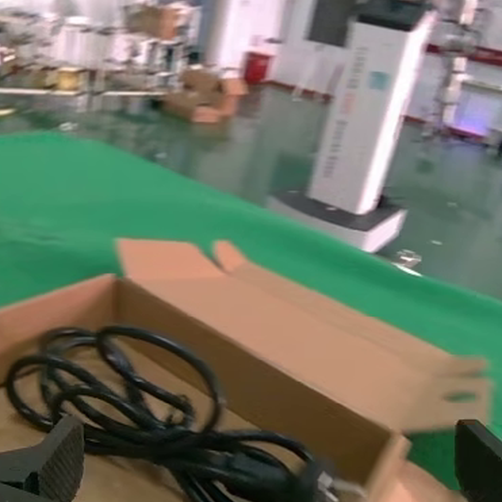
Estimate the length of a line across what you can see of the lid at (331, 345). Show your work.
True span ≈ 30.6 cm
Endpoints: (117, 247), (486, 417)
Span in the image = √((486 − 117)² + (417 − 247)²) = 406 px
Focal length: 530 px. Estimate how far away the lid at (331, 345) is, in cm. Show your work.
Distance from the camera = focal length × true span / span in the image = 530 × 30.6 / 406 = 39.9 cm
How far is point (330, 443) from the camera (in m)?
0.337
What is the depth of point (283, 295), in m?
0.554
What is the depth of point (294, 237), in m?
0.710
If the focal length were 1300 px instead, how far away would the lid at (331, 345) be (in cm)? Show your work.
Distance from the camera = focal length × true span / span in the image = 1300 × 30.6 / 406 = 98.0 cm
